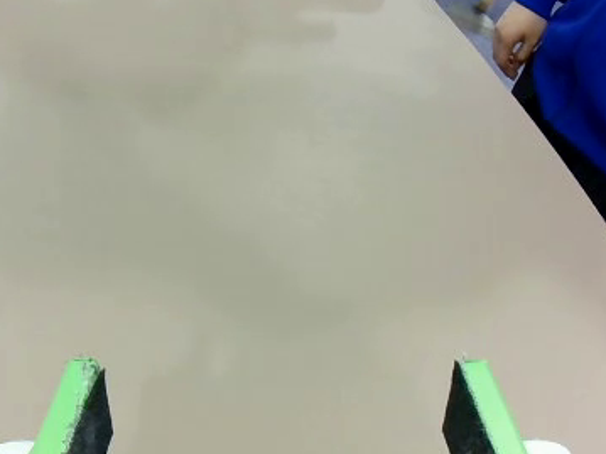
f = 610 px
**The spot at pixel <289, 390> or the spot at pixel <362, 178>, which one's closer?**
the spot at pixel <289, 390>

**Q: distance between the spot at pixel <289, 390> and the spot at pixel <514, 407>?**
16 centimeters

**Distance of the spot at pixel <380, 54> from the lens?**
66 centimeters

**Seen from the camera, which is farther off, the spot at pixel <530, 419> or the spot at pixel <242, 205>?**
the spot at pixel <242, 205>

